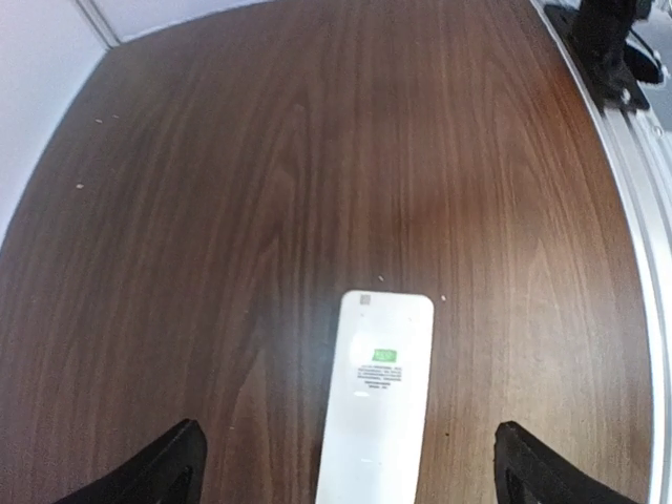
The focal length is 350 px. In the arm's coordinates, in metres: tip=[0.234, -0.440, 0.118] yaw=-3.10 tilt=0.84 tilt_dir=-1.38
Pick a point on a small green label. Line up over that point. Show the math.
Small green label: pixel (381, 356)
Spot straight below the gripper: (376, 427)
Error right in the image: about 0.004 m
Error up in the image: about 0.040 m
Image right, in the arm's axes = (cos(yaw), sin(yaw)) = (cos(-3.10), sin(-3.10)) = (-0.999, -0.042)
Image up, in the arm's axes = (-sin(yaw), cos(yaw)) = (0.042, -0.999)
Move = error right * image right + error up * image up = 0.004 * (-0.999, -0.042) + 0.040 * (0.042, -0.999) = (-0.002, -0.040) m
New position = tip + move = (0.234, -0.440) + (-0.002, -0.040) = (0.232, -0.480) m
Length of the move = sqrt((-0.002)^2 + (-0.040)^2) = 0.040 m
Already lined up (within 0.02 m)? 0.040 >= 0.02, so no
